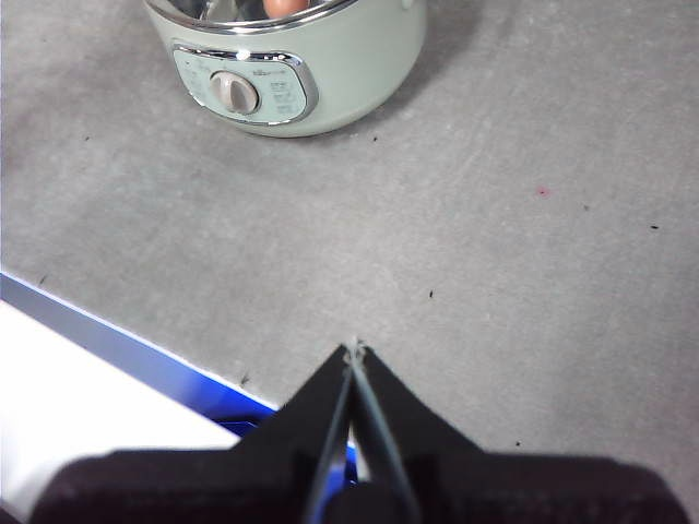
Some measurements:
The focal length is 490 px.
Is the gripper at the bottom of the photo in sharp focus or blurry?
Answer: The gripper looks blurry.
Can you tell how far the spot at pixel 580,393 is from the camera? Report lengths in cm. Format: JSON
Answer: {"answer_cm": 34.9}
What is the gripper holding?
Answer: Nothing
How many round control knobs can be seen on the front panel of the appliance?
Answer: There is one round knob on the panel.
